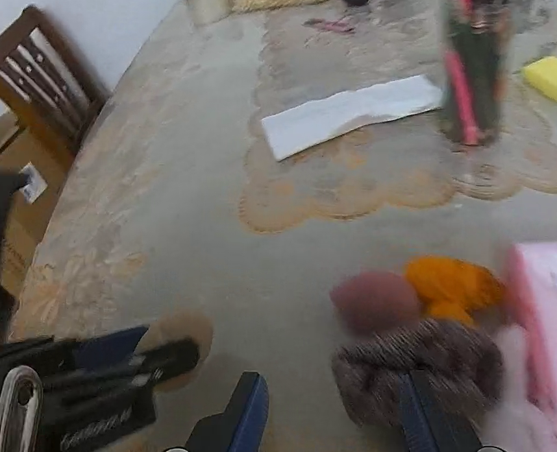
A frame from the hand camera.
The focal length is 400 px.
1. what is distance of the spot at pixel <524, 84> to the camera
0.371 metres.
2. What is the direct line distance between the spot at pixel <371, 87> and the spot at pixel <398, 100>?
0.055 metres.
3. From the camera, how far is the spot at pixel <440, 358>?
0.159 metres.
